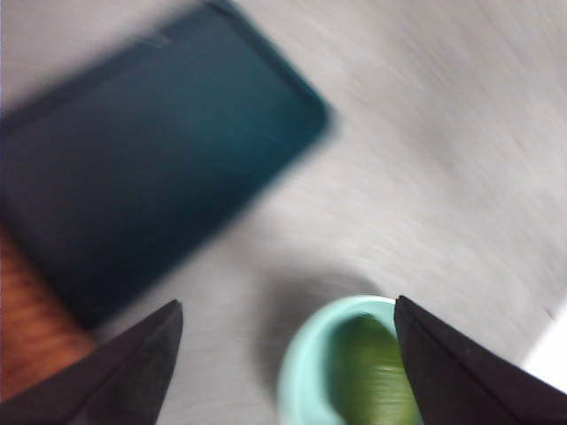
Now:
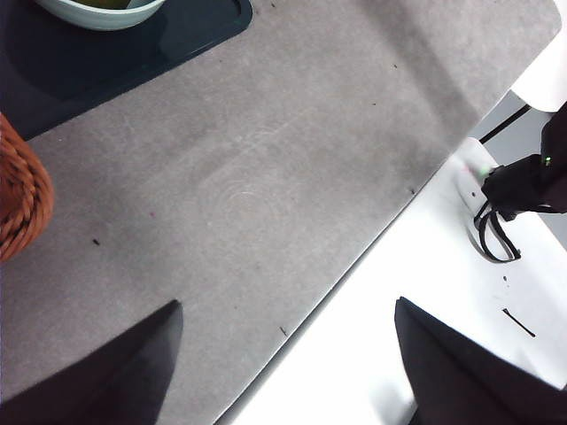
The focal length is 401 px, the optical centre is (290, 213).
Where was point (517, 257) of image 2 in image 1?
out of view
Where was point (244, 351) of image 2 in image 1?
out of view
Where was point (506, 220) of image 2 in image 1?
out of view
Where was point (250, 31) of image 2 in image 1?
[323, 133]
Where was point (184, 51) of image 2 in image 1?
[249, 179]
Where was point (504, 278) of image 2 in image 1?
out of view
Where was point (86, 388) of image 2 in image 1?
on the gripper
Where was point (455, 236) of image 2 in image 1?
out of view
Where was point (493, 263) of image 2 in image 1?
out of view
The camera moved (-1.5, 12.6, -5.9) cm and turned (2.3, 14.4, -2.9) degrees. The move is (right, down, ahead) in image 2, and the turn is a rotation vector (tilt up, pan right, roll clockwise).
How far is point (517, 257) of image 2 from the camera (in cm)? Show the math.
Same point in image 1: out of view, so can't triangulate
Depth by eye ~ 49.1 cm
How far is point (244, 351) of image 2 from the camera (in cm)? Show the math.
Same point in image 1: out of view, so can't triangulate
Depth by eye ~ 31.3 cm
